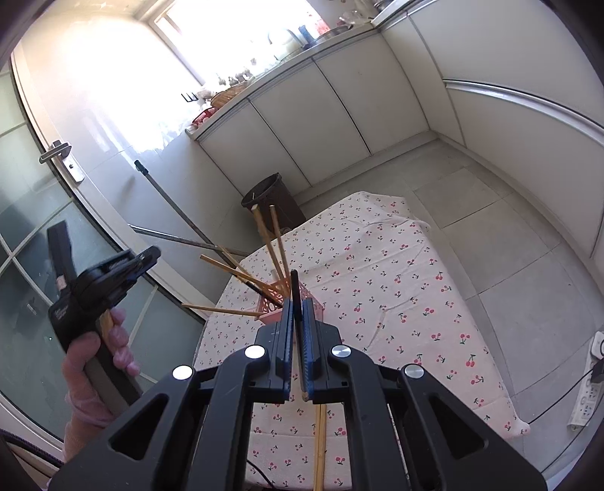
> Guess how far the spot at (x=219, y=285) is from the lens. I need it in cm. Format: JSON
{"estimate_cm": 95.4}
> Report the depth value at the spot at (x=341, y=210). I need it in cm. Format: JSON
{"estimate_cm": 62.7}
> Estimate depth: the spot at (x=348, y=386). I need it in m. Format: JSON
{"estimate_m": 0.061}
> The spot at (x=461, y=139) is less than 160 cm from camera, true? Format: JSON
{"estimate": true}
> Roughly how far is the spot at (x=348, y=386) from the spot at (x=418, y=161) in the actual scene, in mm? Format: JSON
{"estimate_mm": 1274}
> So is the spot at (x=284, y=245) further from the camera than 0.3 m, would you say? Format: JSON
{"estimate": true}
